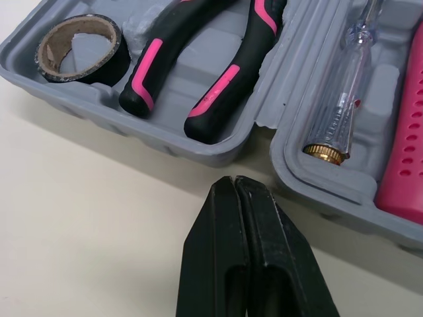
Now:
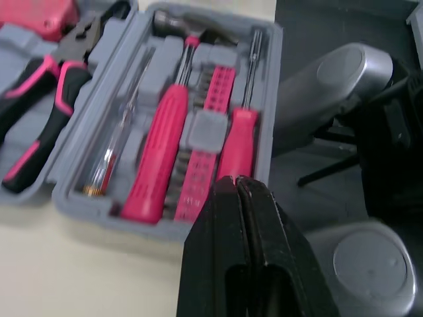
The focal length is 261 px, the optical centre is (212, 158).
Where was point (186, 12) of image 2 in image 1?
out of view
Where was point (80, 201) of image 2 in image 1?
[320, 168]
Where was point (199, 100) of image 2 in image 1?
out of view
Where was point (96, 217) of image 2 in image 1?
[357, 203]
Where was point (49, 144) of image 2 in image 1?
[251, 72]
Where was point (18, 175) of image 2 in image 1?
[211, 110]
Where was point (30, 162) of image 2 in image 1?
[226, 92]
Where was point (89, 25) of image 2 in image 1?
out of view
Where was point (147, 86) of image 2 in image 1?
out of view
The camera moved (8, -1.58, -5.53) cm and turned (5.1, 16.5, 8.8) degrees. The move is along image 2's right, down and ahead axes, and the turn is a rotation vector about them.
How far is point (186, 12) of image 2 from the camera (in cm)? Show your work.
Same point in image 1: out of view, so can't triangulate
Depth by eye: about 22.3 cm
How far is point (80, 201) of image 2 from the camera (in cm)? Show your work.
Same point in image 1: (320, 168)
Lens distortion: small
Without the rotation = (320, 168) rotated by (-5.1, -16.5, -8.8) degrees = (242, 180)
Shift in x = 242 - 80 = 162 px
Pixels from centre = 242 - 212 = 30 px
Depth = (focal length * move right - pixels from centre * move ahead) / shift = (261 * 8 - 30 * (-5.53)) / 162 = (2088 - (-165.9)) / 162 = 2253.9 / 162 = 13.9 cm
